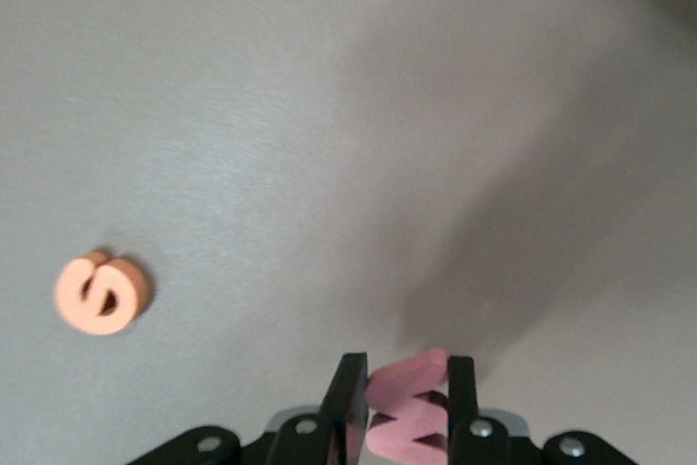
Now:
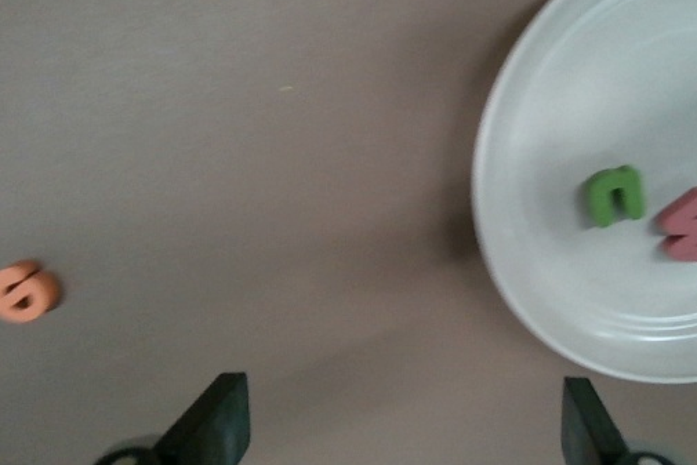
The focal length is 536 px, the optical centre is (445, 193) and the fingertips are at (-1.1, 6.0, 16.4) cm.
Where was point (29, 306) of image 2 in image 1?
[118, 306]
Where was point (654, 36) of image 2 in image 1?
out of view
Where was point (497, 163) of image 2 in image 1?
out of view
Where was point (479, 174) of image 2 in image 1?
out of view
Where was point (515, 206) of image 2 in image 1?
out of view
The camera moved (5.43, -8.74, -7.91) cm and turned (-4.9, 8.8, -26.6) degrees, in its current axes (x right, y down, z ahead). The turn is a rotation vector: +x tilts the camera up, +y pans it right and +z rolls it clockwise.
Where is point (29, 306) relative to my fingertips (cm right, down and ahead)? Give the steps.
Match in image 1: (118, 306)
Lens distortion: small
Corrected for the turn = (118, 306) rotated by (4.9, -8.8, 26.6) degrees = (-12, 75)
Disparity in y = 75 - 306 = -231 px
Pixels from centre = 75 - 193 = -118 px
Depth = (focal length * move down - pixels from centre * move ahead) / disparity = (536 * (-8.74) - (-118) * (-7.91)) / (-231) = (-4684.64 - 933.38) / (-231) = -5618.02 / (-231) = 24.3 cm
Right of the camera ≈ -19.1 cm
Down from the camera ≈ 5.2 cm
Offset = (right, down, depth) - fingertips = (-19.1, 5.2, 24.3) - (-1.1, 6.0, 16.4) = (-18.0, -0.8, 7.9) cm
Would closing now pinch that exact spot? no
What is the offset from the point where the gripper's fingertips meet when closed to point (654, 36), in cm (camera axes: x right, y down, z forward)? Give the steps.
Match in image 1: out of view, so can't triangulate
Estimated depth ≈ 21.7 cm
Right of the camera = (x - centre x) * depth / focal length = (654 - 445) * 21.7 / 536 = 8.5 cm
Down from the camera = (y - centre y) * depth / focal length = (36 - 193) * 21.7 / 536 = -6.4 cm
Offset = (right, down, depth) - fingertips = (8.5, -6.4, 21.7) - (-1.1, 6.0, 16.4) = (9.6, -12.4, 5.3) cm
Would closing now pinch that exact spot? no
